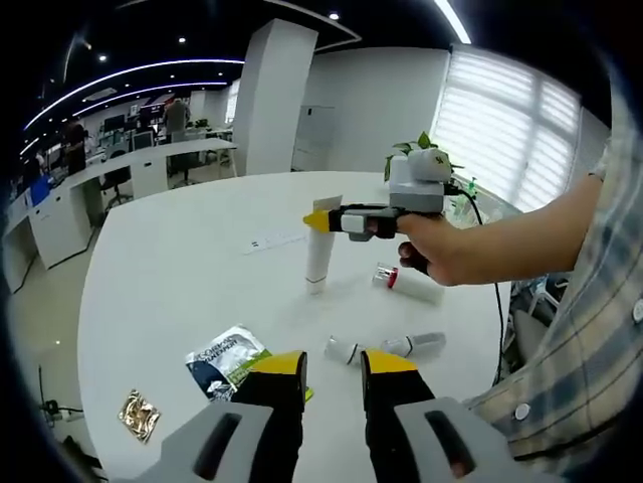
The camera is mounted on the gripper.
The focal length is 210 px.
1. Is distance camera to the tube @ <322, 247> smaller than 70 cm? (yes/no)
Yes
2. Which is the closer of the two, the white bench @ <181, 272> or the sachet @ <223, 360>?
The sachet
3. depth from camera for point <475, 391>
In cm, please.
24.8 cm
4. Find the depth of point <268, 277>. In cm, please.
40.3 cm
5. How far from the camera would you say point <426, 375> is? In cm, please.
27.8 cm
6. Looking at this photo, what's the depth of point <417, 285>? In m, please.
0.451 m
